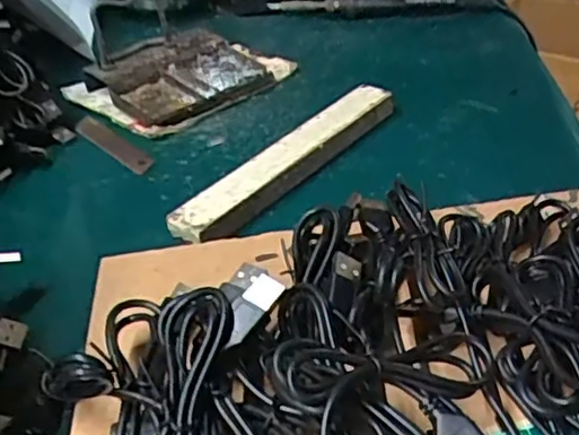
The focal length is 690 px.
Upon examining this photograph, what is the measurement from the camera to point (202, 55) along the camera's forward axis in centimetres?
59.6

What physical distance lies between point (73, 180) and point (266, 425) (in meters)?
0.293

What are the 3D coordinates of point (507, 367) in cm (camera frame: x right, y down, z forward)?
(8.1, 5.6, 24.5)

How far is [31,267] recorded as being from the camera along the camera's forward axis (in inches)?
15.44

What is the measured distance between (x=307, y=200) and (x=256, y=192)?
0.109 ft

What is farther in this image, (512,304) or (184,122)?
(184,122)

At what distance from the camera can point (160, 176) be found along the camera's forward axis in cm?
47.1

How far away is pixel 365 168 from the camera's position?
17.91 inches

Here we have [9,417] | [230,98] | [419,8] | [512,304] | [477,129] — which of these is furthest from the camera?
[419,8]

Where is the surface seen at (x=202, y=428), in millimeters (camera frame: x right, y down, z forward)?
(-28, 69, 229)

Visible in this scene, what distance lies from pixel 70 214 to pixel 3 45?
139 mm

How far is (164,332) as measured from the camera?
259 mm

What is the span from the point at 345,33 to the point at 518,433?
488 millimetres

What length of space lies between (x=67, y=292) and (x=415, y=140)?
24.9 cm

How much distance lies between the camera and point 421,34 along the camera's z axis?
0.642 m

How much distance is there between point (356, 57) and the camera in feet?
1.988

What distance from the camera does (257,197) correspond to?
16.66 inches

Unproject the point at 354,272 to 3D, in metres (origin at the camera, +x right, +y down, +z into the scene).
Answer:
(0.027, 0.022, 0.278)

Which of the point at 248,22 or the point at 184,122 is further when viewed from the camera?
the point at 248,22

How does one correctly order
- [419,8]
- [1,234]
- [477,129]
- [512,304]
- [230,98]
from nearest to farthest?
[512,304], [1,234], [477,129], [230,98], [419,8]

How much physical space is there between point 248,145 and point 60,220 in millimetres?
138

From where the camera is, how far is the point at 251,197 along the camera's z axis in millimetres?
419

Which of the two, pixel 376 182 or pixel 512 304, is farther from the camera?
pixel 376 182
